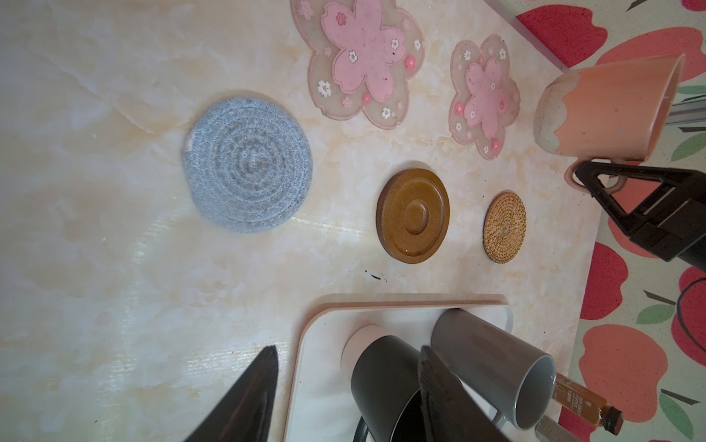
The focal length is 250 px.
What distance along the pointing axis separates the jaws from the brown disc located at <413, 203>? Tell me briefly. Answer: I'd say 21.4 cm.
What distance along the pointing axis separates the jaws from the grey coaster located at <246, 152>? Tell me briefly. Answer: I'd say 15.1 cm.
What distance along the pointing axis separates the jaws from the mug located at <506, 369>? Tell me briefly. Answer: I'd say 10.5 cm.
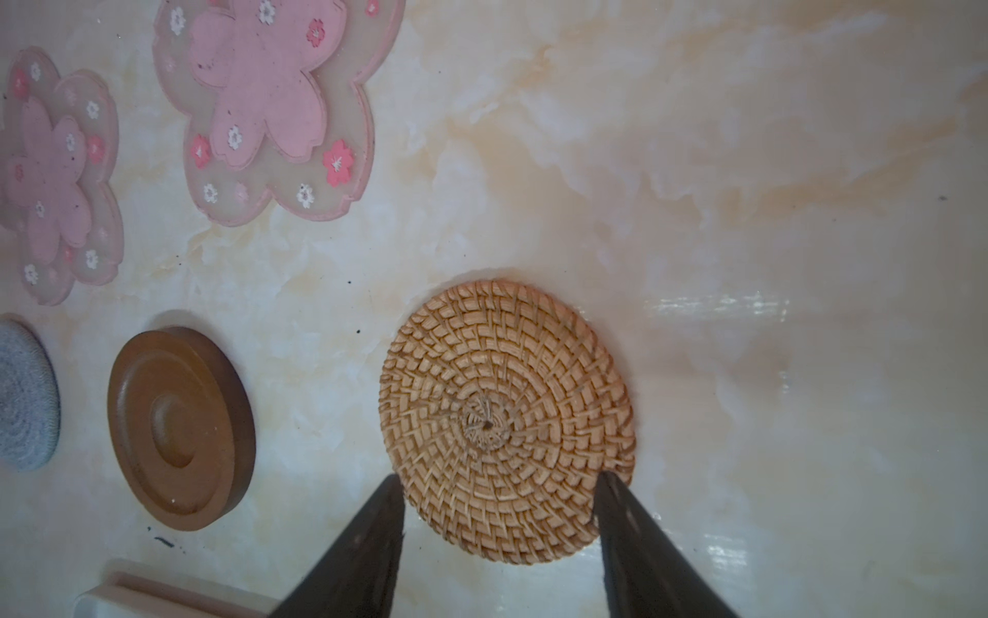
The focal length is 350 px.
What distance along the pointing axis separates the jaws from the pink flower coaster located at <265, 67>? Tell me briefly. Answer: I'd say 13.6 cm.
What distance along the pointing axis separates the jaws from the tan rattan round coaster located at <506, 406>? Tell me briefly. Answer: I'd say 4.2 cm.
